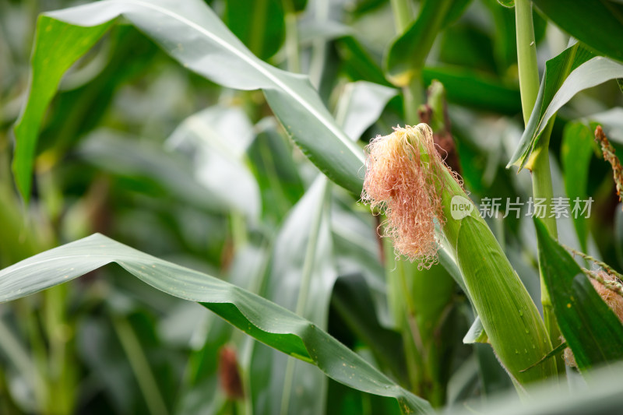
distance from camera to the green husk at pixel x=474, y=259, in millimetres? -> 648 mm
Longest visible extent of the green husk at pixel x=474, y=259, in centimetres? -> 23.0 cm
